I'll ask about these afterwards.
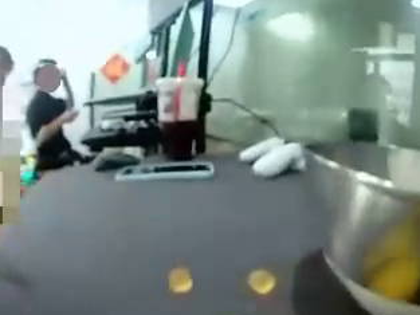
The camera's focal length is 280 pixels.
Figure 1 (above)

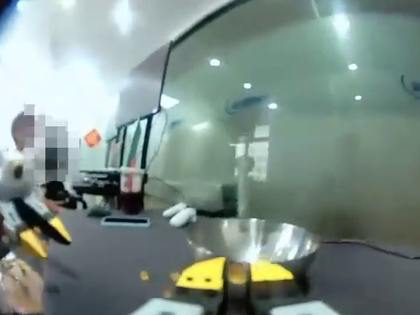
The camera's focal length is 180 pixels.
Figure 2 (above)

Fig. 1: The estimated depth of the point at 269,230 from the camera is 25 centimetres.
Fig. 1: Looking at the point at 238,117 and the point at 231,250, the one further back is the point at 238,117.
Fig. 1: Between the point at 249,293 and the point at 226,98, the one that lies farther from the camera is the point at 226,98.
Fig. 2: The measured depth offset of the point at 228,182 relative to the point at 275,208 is 20 centimetres.
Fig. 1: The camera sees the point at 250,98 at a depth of 115 centimetres.
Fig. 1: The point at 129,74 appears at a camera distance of 380 centimetres.
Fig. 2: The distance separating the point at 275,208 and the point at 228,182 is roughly 27 centimetres.
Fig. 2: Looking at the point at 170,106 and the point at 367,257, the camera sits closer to the point at 367,257.
